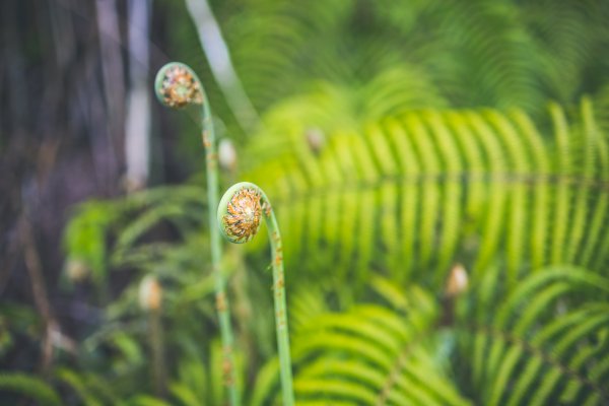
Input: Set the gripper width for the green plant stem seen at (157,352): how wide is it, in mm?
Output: 6 mm.
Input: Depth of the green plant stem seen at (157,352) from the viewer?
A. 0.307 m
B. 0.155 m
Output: A
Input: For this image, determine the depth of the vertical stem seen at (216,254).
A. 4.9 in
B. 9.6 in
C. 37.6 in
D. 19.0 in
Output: B
